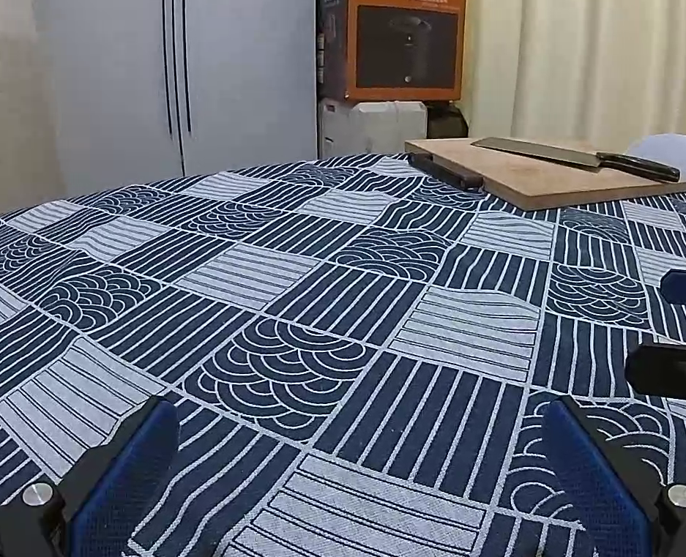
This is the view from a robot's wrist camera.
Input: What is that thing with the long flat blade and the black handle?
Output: It is a large kitchen knife.
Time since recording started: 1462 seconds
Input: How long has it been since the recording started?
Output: It has been 1462 seconds since the recording started.
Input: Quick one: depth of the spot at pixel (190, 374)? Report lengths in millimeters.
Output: Roughly 207 mm.
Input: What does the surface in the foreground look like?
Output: It is a table covered with a navy and white patchwork-patterned cloth.
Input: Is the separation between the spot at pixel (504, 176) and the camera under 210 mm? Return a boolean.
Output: False
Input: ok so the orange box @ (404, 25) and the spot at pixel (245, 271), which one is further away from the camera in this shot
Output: The orange box @ (404, 25).
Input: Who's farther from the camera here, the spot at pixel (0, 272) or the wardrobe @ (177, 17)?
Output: The wardrobe @ (177, 17).
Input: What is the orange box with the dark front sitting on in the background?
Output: The orange box is sitting on top of a white, box-like object.
